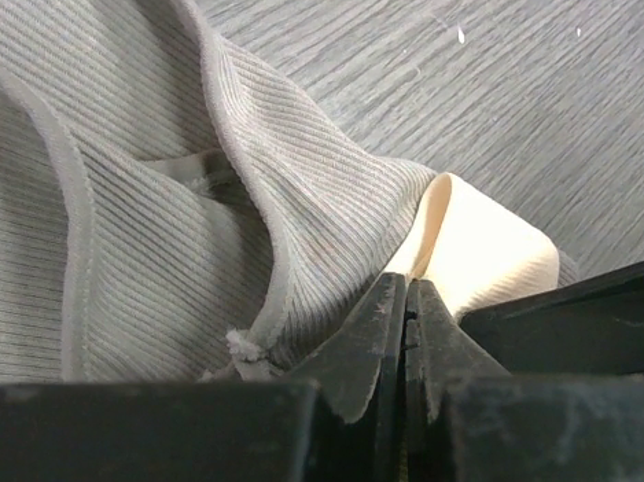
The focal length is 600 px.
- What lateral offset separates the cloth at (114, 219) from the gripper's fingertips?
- 2.3 in to the left.
